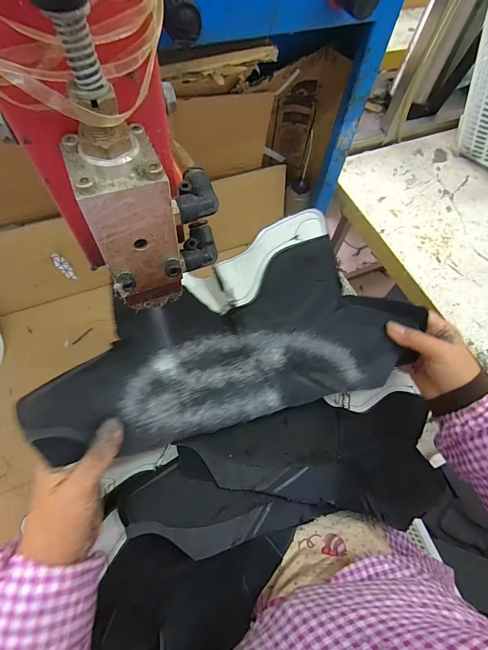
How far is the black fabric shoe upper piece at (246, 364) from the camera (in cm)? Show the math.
Edge pixels: (18, 421), (426, 311)
Physical span ≈ 43.0 cm
Apparent span = √((426 - 18)² + (421 - 311)²) = 423 px
Focal length ≈ 320 px
Depth = focal length · physical span / apparent span = 320 · 43.0 / 423 = 32.5 cm
